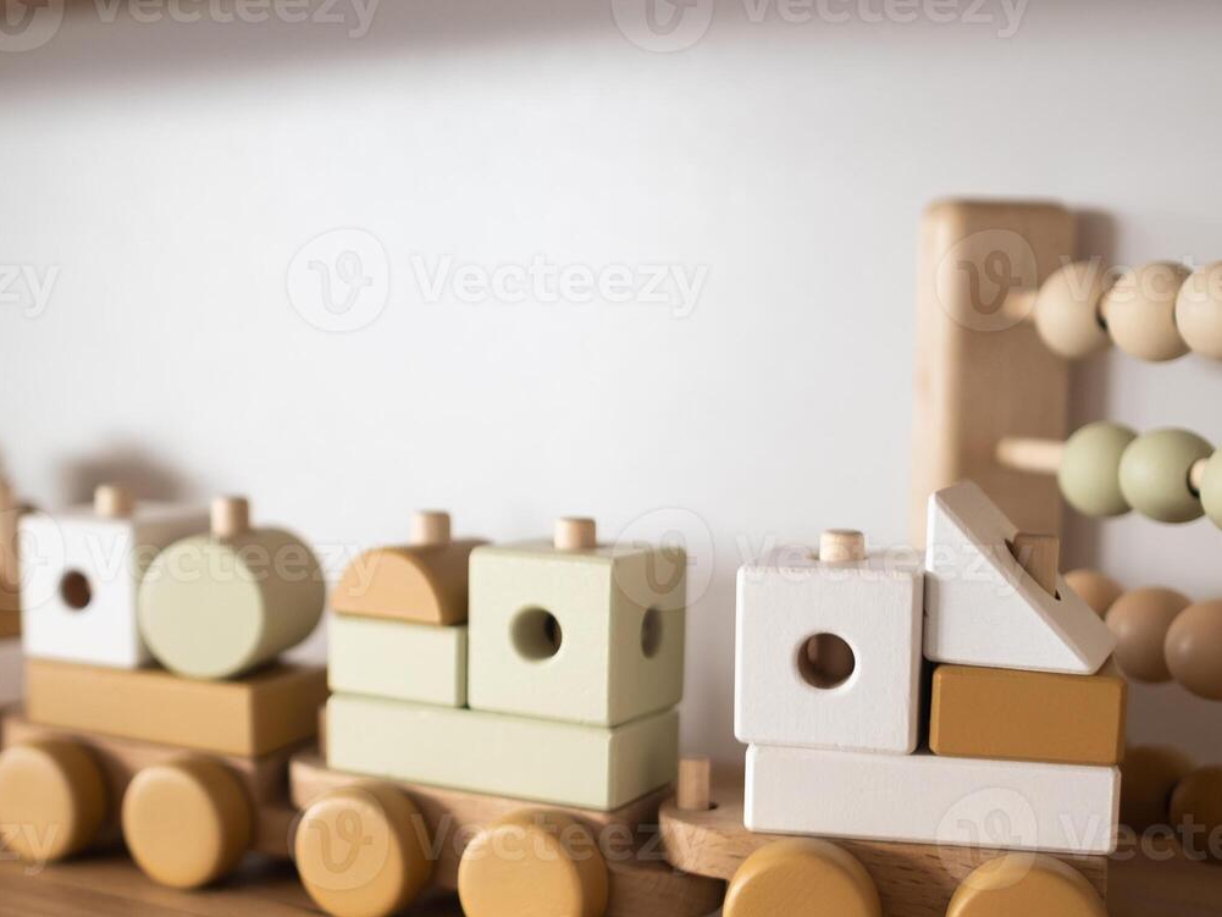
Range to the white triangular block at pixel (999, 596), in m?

0.446m

